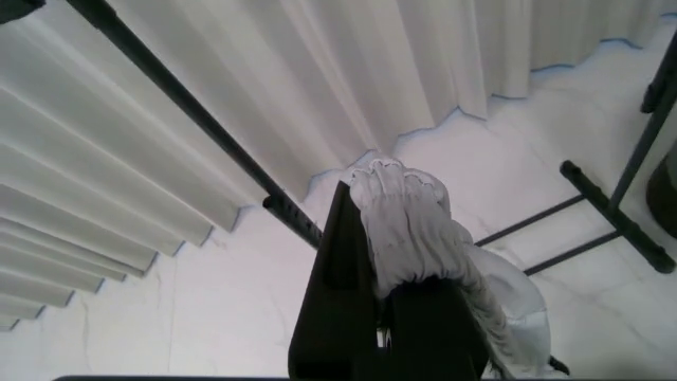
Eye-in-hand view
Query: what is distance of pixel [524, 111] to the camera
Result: Approximately 132.4 centimetres
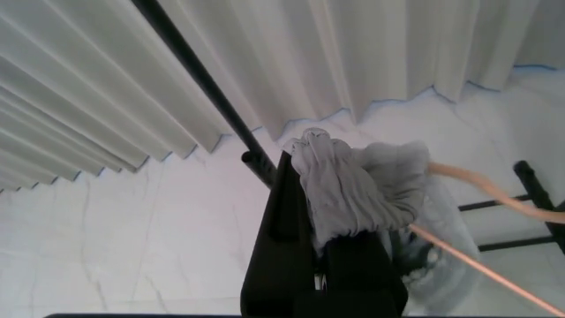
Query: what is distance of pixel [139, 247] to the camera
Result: Approximately 145.7 centimetres
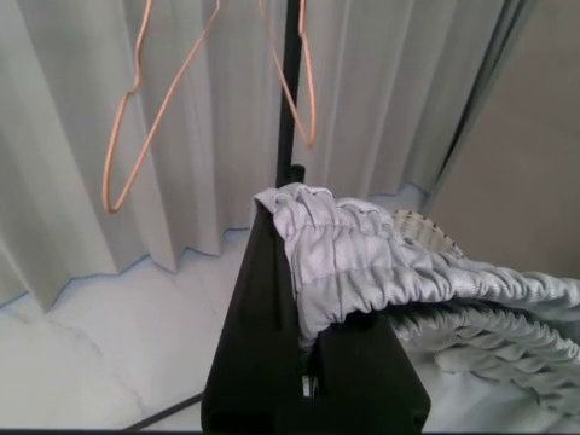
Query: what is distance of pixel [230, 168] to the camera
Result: Approximately 127.1 centimetres
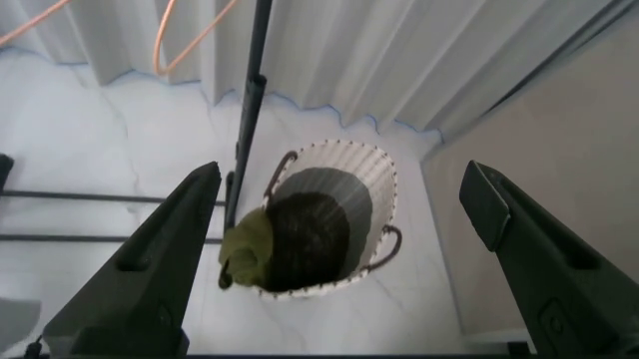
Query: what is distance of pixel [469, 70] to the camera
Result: Approximately 127.8 centimetres
